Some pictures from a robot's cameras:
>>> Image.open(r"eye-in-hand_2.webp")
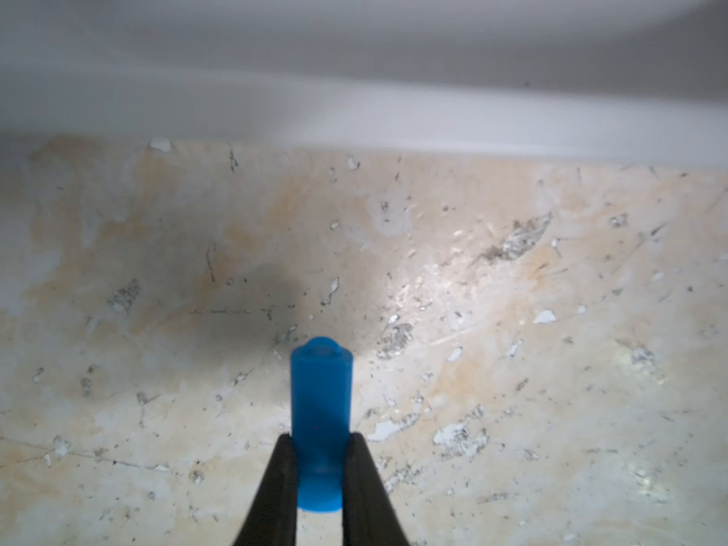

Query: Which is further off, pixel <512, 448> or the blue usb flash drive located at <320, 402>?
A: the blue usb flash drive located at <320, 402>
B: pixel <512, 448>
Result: B
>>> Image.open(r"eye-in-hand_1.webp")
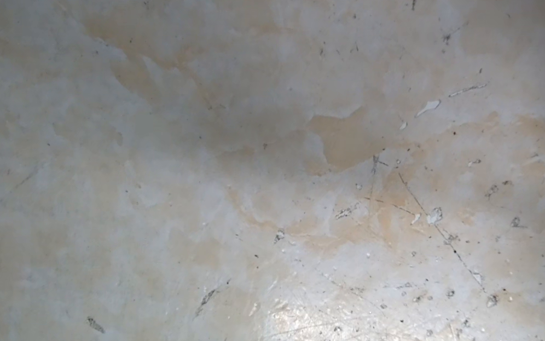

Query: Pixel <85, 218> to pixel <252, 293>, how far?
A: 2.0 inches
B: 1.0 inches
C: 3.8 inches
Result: C
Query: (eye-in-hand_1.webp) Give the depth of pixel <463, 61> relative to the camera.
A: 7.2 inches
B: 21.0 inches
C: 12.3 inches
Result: A
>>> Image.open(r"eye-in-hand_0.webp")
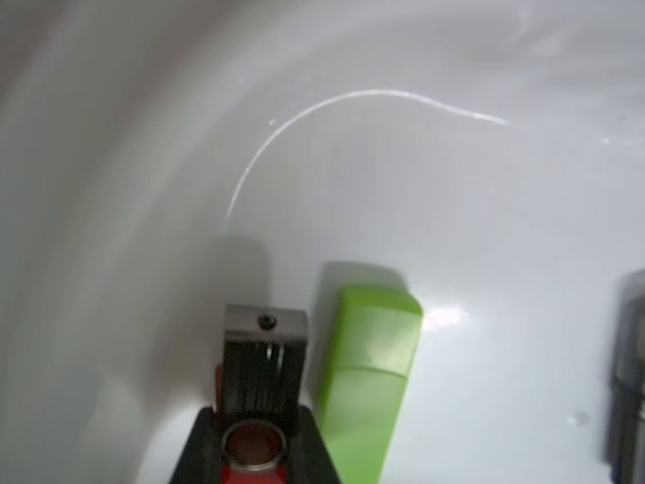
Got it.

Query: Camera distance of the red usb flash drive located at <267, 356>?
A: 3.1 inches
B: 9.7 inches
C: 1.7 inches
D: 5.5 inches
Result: A
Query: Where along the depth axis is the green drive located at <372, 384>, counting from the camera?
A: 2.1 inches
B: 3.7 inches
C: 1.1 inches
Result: B
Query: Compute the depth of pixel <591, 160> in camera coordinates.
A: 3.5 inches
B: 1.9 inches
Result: A
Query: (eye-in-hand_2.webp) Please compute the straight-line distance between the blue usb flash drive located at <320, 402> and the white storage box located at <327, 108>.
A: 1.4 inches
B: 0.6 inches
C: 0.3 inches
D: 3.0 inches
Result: D
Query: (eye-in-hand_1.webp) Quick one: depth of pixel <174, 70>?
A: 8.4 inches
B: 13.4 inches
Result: A
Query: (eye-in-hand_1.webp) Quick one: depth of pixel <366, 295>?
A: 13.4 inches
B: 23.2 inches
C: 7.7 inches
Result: C
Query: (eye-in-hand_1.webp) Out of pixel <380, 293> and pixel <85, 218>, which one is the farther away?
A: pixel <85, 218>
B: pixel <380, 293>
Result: A
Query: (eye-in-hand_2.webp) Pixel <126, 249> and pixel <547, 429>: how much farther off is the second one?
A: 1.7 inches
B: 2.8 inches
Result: A
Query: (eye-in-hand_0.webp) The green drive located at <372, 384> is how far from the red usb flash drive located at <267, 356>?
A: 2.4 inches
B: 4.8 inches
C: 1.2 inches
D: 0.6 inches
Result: C
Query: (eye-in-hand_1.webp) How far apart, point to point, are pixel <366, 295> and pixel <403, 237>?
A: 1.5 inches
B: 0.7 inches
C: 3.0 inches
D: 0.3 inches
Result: A
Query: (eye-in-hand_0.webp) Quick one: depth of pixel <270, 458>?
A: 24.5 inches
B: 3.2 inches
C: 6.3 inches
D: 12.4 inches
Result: B
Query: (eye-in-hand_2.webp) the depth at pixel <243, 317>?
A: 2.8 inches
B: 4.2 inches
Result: B
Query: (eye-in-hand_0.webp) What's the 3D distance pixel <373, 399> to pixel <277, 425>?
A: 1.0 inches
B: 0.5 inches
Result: A
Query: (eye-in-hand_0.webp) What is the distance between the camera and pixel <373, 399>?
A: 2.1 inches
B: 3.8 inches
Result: B
